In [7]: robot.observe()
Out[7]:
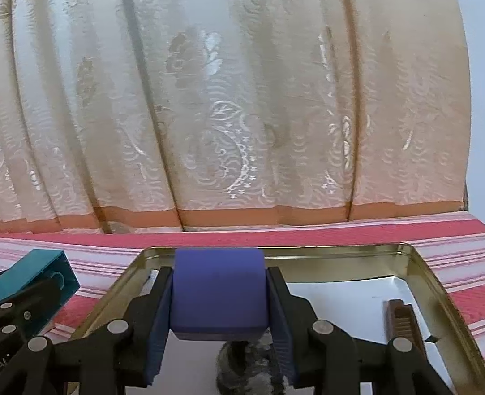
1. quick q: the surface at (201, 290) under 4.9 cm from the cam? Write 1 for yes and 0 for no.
0
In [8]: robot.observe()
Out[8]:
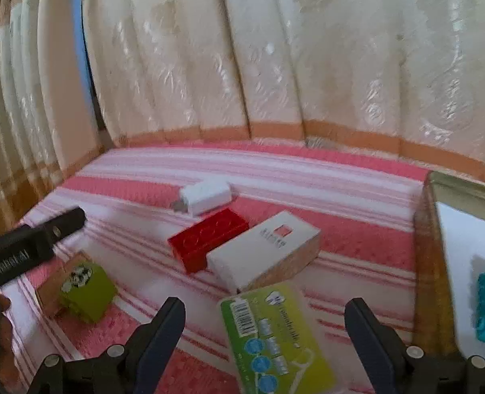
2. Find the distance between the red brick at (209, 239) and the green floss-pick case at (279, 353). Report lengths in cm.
11.0 cm
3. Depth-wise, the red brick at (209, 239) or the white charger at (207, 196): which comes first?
the red brick
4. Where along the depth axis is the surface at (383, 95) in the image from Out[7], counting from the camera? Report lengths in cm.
32.7 cm
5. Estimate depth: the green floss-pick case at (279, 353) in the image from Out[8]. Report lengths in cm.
10.2 cm
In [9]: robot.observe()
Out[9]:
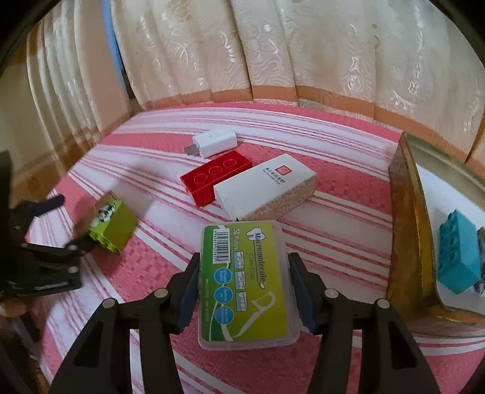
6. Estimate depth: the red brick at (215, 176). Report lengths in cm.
16.6 cm
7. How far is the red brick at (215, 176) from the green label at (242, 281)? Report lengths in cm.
10.3 cm
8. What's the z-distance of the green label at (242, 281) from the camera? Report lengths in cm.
9.3 cm
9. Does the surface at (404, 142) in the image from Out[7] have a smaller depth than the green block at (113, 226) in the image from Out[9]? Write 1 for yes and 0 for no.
0
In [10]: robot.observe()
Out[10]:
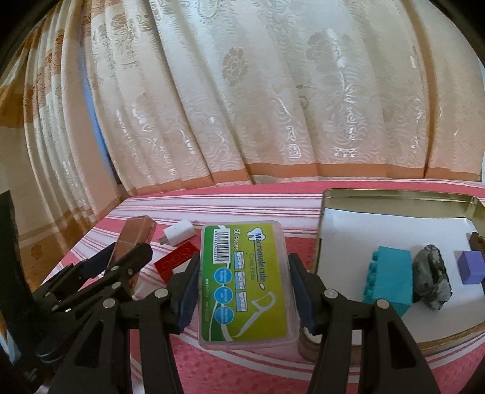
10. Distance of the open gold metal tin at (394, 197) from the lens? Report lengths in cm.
19.4 cm
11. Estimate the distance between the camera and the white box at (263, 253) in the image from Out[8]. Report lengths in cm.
16.4 cm
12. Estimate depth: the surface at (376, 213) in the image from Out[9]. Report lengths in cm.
14.1 cm
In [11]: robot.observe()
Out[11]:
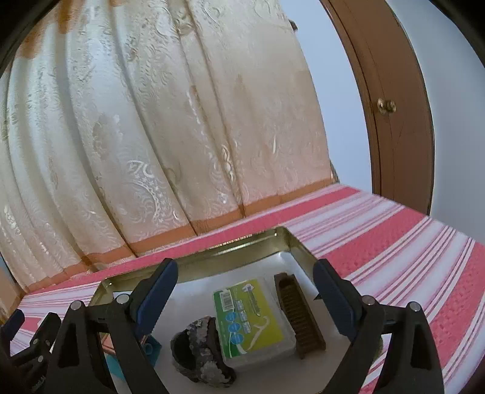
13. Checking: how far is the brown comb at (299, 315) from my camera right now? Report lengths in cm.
14.1 cm
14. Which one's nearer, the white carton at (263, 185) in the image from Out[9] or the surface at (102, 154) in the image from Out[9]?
the white carton at (263, 185) in the image from Out[9]
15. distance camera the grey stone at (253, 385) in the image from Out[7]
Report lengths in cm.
14.2 cm
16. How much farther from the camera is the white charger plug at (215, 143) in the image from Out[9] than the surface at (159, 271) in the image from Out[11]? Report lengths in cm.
11.9 cm
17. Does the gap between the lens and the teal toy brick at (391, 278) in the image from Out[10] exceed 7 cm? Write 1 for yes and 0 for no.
1
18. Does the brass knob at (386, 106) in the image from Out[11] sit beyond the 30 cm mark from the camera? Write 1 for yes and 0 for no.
1
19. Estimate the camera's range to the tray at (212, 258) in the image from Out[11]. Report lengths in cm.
23.8 cm
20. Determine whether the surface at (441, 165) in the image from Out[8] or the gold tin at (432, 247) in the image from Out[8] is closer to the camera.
the gold tin at (432, 247) in the image from Out[8]
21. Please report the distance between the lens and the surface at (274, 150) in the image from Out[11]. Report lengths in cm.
36.6 cm
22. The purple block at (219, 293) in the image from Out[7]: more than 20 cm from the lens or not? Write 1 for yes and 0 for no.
0
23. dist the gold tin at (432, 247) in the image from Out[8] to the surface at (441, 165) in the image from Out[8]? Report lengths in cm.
26.3 cm
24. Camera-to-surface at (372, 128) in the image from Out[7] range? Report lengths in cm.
34.5 cm
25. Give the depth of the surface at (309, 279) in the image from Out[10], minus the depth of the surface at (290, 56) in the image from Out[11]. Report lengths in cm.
-19.6 cm
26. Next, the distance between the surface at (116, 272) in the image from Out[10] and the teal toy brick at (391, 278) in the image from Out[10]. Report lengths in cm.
21.3 cm
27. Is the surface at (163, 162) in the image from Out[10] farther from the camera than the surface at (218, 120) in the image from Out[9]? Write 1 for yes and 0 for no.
1
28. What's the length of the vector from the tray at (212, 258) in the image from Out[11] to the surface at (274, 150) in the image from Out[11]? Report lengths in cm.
24.7 cm
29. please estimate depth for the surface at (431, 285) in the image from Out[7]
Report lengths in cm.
19.2 cm
